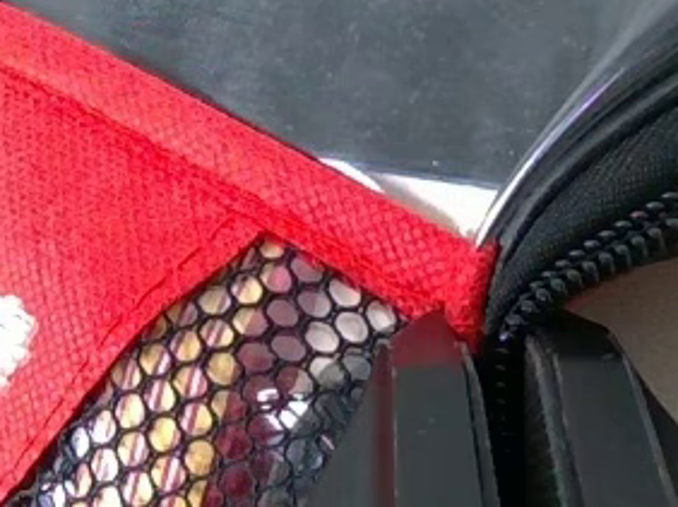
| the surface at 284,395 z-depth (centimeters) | 10 |
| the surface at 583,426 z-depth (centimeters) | 7 |
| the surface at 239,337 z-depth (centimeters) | 11 |
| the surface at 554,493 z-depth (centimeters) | 7 |
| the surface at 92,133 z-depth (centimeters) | 12 |
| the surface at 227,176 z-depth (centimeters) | 11 |
